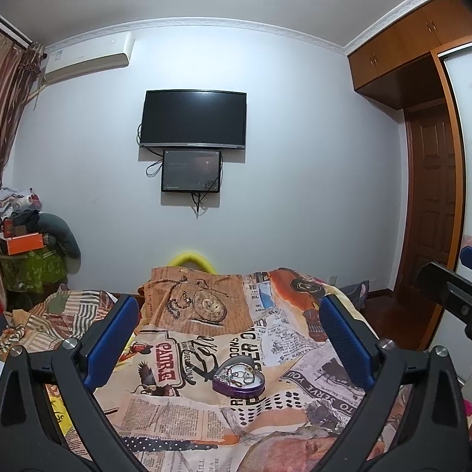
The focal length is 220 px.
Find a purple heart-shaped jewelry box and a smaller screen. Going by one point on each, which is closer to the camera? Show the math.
Purple heart-shaped jewelry box: pixel (238, 378), depth ~ 37.8 cm
Smaller screen: pixel (191, 171), depth ~ 143.8 cm
Comparison: 37.8 < 143.8
Answer: purple heart-shaped jewelry box
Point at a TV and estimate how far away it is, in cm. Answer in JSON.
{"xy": [194, 120], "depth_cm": 138.2}
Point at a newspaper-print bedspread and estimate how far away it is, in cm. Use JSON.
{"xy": [170, 407], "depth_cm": 29.9}
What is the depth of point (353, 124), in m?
1.605
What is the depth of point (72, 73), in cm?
118.2
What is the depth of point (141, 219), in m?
1.521
